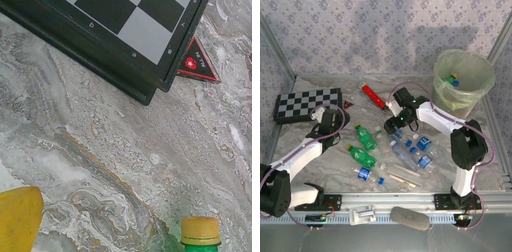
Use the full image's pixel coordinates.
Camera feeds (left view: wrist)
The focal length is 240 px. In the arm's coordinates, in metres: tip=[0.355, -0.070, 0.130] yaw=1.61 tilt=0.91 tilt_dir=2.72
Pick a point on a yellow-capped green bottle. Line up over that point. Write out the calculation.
Yellow-capped green bottle: pixel (200, 235)
Where the gripper would land: (87, 196)
Offset right in the picture ≈ 0.078 m
Offset up in the picture ≈ -0.028 m
Picture right, in the arm's axes = (cos(yaw), sin(yaw)) = (cos(1.61), sin(1.61)) = (-0.039, 0.999)
Picture up, in the arm's axes = (-sin(yaw), cos(yaw)) = (-0.999, -0.039)
Move = offset right * picture right + offset up * picture up = 0.078 * (-0.039, 0.999) + (-0.028) * (-0.999, -0.039) = (0.025, 0.079) m
Goal = tip + move = (0.355, -0.070) + (0.025, 0.079) = (0.380, 0.009) m
Distance to move = sqrt(0.025^2 + 0.079^2) = 0.083 m
Lined up to begin with (within 0.02 m)? 0.083 >= 0.02, so no
